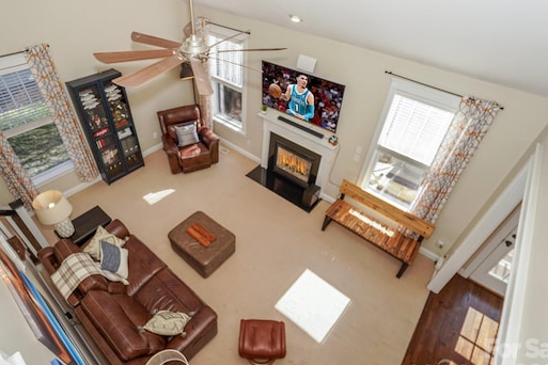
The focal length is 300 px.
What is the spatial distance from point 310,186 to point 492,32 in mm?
3622

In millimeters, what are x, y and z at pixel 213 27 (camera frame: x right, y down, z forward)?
(-1087, -2749, 5227)

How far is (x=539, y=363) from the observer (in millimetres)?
1338

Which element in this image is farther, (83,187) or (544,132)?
(83,187)

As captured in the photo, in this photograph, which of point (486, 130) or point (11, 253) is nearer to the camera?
point (11, 253)

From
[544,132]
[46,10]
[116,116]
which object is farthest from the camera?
[116,116]

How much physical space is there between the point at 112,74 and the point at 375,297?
5.28 meters

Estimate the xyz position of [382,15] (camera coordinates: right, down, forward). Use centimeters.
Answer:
(96, -150, 275)

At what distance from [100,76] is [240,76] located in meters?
2.38

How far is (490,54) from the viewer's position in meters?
2.70

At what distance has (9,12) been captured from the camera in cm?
356

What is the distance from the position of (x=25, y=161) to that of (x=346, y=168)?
5339 mm

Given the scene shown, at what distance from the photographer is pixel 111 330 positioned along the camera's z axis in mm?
2817

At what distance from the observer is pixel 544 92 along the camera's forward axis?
307cm

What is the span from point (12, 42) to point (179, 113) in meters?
2.74

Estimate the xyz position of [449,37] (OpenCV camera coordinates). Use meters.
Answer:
(1.48, -1.24, 2.68)

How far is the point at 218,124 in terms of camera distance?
21.5ft

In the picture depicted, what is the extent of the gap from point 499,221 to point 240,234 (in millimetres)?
3362

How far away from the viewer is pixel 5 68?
12.4 feet

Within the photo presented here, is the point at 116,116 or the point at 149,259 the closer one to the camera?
the point at 149,259

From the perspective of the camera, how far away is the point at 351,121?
465 centimetres

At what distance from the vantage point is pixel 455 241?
4.63 meters

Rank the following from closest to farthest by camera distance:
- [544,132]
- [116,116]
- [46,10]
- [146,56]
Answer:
[146,56]
[544,132]
[46,10]
[116,116]
